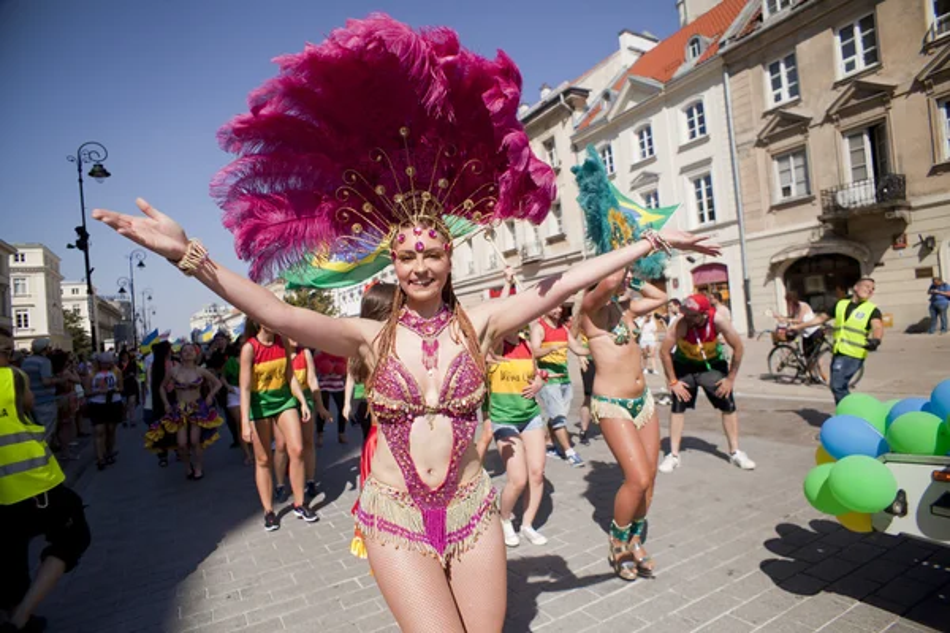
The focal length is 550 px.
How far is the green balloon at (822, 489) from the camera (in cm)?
339.6
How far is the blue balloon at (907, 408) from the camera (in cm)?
370.6
